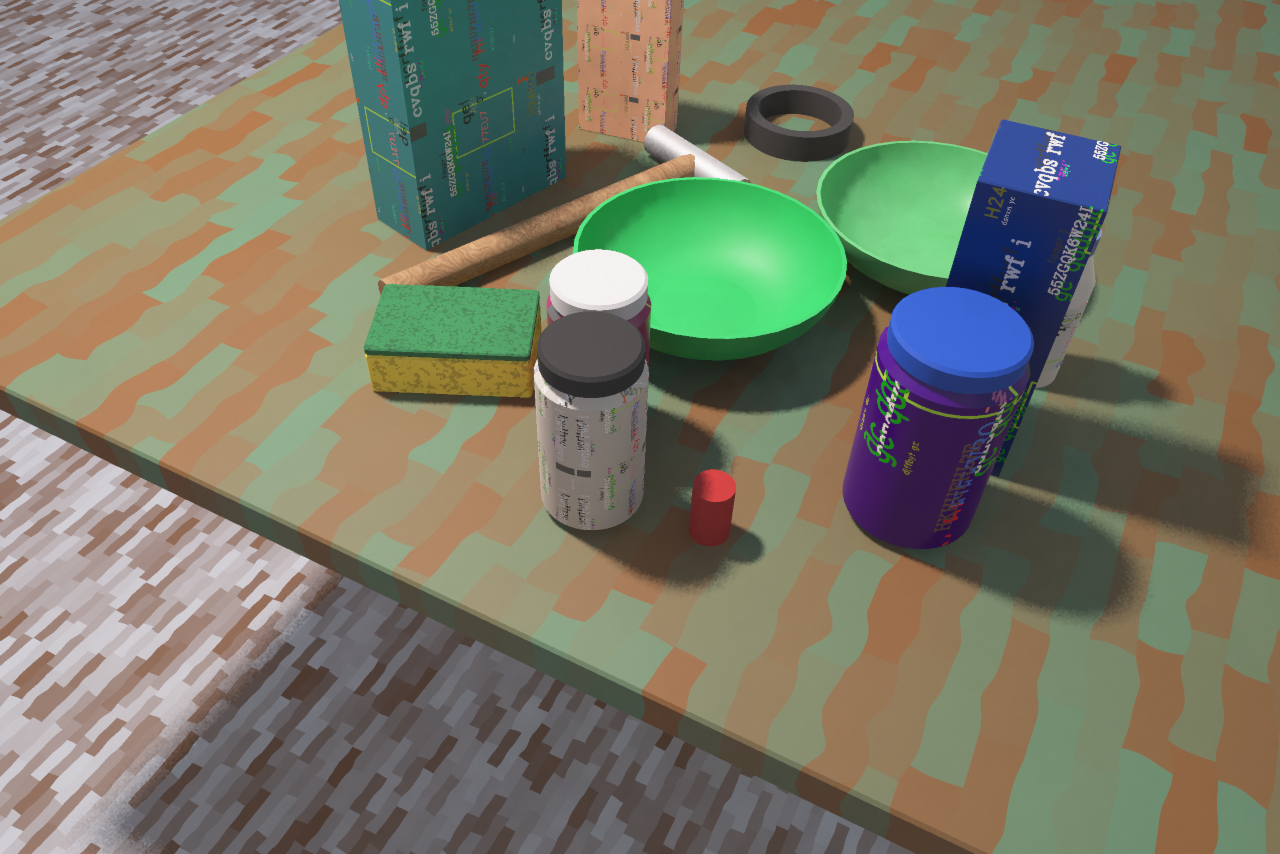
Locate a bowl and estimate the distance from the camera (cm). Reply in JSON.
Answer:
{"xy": [722, 263], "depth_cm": 79.5}

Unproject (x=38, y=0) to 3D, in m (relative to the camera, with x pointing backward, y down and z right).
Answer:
(-2.650, -1.100, -1.551)

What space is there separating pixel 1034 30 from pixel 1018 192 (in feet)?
2.358

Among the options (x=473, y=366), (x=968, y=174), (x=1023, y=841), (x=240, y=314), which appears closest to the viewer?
(x=1023, y=841)

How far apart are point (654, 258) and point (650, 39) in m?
0.209

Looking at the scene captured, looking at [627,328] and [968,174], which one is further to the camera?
[968,174]

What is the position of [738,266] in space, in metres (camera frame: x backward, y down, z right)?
(-0.791, -0.124, 0.076)

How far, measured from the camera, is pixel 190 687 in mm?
1273

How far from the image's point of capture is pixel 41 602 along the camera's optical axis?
1.355m

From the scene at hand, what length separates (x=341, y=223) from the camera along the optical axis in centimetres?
82.9

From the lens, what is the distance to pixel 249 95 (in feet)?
3.192

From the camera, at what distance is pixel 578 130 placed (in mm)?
944

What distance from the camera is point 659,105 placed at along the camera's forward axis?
2.956 feet

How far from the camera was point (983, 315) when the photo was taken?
0.542 metres

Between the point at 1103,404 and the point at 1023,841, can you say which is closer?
the point at 1023,841

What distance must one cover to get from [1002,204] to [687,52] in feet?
2.010

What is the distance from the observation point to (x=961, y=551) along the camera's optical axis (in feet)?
1.999

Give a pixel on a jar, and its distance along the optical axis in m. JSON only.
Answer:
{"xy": [935, 415], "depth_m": 0.528}

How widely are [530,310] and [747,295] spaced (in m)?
0.173
